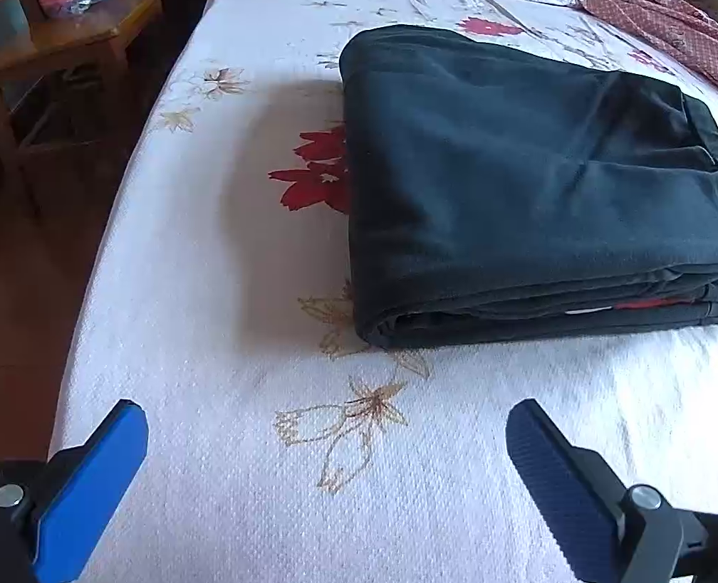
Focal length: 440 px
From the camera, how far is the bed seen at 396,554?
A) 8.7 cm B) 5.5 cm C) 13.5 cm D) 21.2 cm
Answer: C) 13.5 cm
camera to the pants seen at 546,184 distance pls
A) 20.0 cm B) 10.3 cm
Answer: A) 20.0 cm
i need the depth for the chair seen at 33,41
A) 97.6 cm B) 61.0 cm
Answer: B) 61.0 cm
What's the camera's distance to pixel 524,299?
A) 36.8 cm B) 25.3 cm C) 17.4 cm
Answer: C) 17.4 cm
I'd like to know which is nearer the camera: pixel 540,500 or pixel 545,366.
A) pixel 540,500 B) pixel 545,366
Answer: A) pixel 540,500
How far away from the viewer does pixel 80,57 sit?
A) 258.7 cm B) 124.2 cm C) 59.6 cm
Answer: C) 59.6 cm
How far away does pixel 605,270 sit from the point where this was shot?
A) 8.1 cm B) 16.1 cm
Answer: B) 16.1 cm
